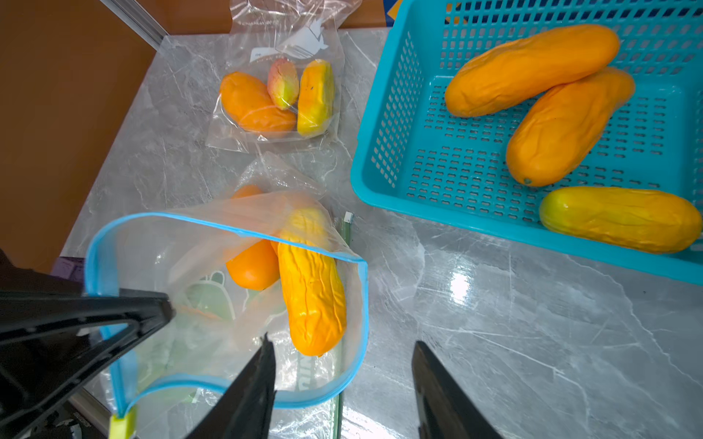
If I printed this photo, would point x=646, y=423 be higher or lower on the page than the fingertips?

lower

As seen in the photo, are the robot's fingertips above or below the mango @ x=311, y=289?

below

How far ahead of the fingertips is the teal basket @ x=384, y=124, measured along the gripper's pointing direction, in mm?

233 millimetres

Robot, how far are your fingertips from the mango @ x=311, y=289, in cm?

10.8 centimetres

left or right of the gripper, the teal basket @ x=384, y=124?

right

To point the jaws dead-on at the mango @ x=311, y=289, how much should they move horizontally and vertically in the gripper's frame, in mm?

left: 28 millimetres, then down: 52 millimetres

